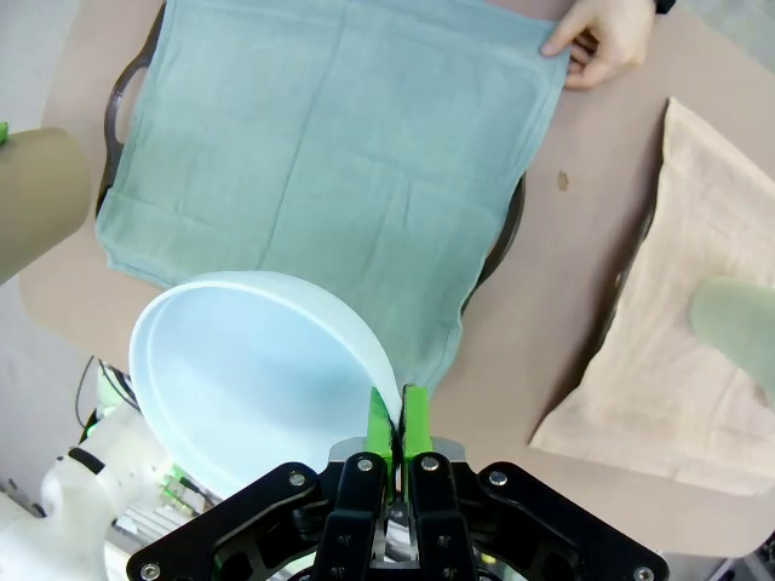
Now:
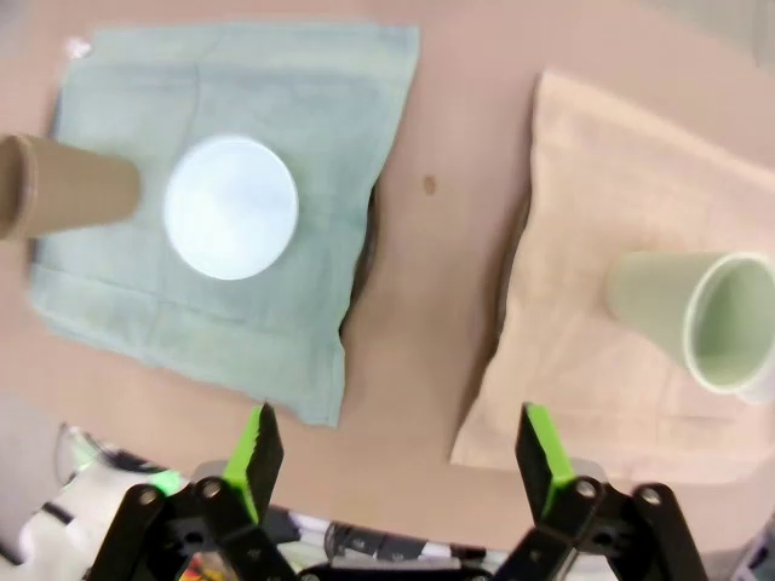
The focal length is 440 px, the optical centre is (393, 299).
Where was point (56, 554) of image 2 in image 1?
[86, 506]
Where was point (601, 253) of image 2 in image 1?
[693, 272]
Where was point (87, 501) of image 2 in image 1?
[116, 447]
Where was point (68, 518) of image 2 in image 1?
[98, 466]
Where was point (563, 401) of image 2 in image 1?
[640, 399]
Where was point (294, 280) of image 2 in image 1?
[419, 250]
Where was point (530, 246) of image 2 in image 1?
[643, 256]
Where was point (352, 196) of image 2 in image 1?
[495, 179]
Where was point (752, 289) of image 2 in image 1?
out of view
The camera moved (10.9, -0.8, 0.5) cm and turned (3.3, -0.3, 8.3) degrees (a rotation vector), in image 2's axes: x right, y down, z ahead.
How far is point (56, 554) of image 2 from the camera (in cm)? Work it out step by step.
In image 1: (86, 506)
Lens distortion: too large to triangulate
Depth ≈ 37.7 cm
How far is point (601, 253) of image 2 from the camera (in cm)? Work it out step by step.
In image 1: (693, 272)
Lens distortion: too large to triangulate
Depth ≈ 35.8 cm
